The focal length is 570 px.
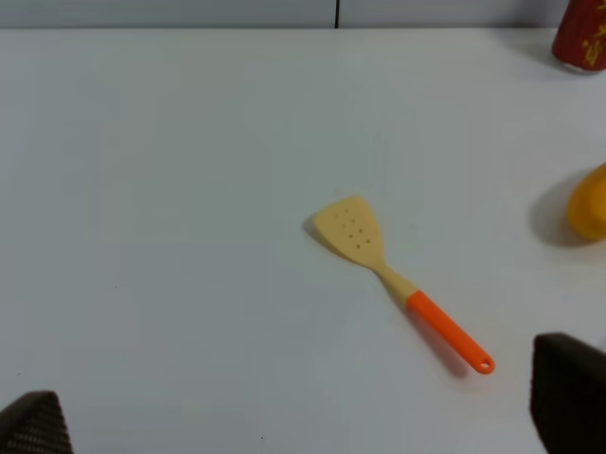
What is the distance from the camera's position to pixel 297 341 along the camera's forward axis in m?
0.417

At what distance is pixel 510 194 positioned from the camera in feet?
1.711

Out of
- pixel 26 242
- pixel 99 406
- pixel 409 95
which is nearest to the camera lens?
pixel 99 406

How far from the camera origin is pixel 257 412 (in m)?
0.382

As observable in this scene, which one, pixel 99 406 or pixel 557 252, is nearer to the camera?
pixel 99 406

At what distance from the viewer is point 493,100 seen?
611 millimetres

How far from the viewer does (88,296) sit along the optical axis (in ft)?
1.436

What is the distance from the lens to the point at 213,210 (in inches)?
19.63

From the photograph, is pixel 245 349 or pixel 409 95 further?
pixel 409 95

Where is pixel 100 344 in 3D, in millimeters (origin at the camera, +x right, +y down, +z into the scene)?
(-143, 86, 412)

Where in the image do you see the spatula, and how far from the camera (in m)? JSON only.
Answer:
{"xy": [379, 261], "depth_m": 0.462}

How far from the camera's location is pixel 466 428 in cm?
37.9

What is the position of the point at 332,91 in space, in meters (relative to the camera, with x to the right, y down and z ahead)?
(0.033, -0.141, 0.615)

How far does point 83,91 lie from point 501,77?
44.8 centimetres

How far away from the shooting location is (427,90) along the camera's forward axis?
62.0 cm

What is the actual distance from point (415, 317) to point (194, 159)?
251 mm

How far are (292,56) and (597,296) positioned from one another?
0.400 meters

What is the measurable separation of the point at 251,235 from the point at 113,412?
0.172m
